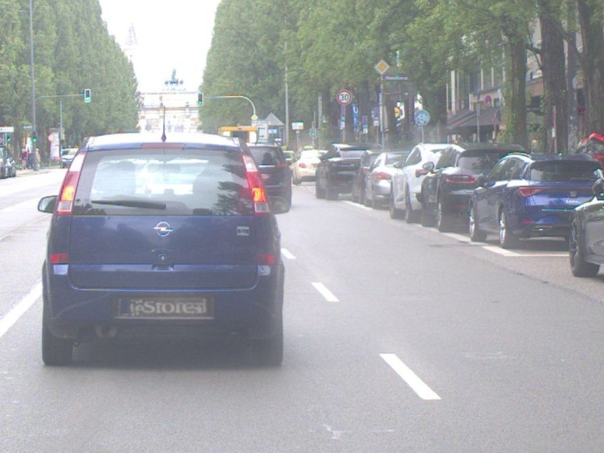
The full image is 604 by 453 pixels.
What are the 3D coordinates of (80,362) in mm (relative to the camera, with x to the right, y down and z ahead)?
(-1462, 898, 15310)

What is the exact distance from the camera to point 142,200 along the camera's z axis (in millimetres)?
15188

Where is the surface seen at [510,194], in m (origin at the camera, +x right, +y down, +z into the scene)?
(3.24, -0.50, 36.20)

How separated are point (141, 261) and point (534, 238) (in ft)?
66.5

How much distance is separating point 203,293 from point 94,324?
75 cm

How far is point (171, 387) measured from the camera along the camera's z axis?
15.0 metres

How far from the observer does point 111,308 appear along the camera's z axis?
49.2 feet

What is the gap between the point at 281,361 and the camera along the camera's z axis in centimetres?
1536

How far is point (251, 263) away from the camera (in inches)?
591

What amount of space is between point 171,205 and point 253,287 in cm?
83

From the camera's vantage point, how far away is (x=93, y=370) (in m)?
15.9

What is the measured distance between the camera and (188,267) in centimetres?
1497

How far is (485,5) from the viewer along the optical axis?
190ft

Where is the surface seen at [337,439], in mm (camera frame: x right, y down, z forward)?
(190, 1124, 12324)

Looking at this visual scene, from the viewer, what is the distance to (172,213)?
1511 centimetres
